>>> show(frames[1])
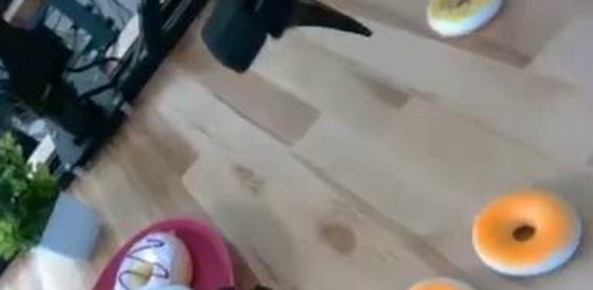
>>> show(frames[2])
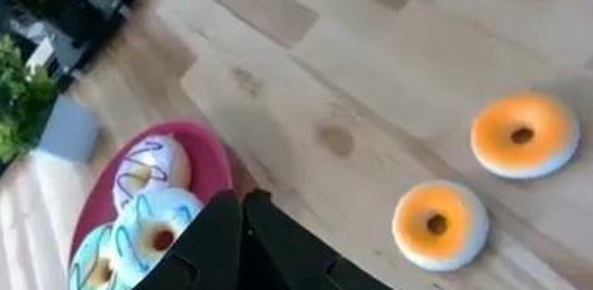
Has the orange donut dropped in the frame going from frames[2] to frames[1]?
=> yes
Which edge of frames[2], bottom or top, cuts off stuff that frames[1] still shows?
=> top
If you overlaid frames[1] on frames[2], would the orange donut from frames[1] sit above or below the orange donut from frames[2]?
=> below
